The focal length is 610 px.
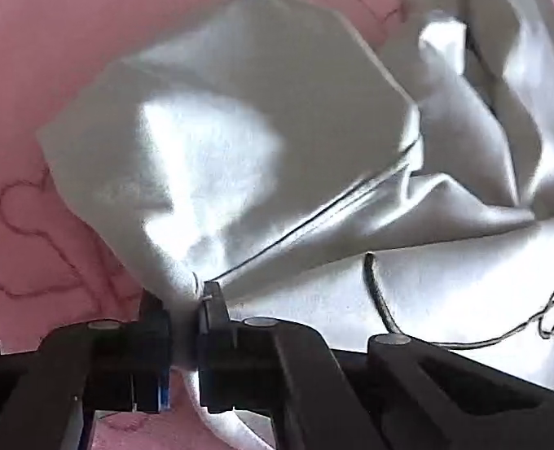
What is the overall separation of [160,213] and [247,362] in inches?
2.90

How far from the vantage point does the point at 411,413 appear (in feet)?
0.26

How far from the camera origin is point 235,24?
20.1 cm

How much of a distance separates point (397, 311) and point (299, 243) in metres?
0.05

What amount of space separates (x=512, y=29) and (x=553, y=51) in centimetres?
8.3

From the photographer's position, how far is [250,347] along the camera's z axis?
4.11 inches

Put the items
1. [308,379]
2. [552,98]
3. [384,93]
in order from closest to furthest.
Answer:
[308,379], [384,93], [552,98]

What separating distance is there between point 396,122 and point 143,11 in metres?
0.11

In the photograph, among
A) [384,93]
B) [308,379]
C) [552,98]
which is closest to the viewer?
[308,379]

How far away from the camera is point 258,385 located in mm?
102

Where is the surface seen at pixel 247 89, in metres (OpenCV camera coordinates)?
(-0.010, -0.045, 0.196)

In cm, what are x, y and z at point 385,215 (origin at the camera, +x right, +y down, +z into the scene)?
(4.1, -0.3, 22.3)

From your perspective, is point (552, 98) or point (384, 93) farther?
point (552, 98)

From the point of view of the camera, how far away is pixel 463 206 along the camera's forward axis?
260 mm

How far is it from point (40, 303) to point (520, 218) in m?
0.23

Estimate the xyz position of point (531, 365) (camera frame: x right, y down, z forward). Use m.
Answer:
(0.139, 0.079, 0.301)

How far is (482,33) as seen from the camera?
32.1 cm

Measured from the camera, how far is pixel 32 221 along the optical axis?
0.18m

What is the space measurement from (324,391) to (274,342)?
0.064 ft

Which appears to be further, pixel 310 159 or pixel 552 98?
pixel 552 98

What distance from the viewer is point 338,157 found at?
20.6 cm

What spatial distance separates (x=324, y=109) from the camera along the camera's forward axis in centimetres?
20.8
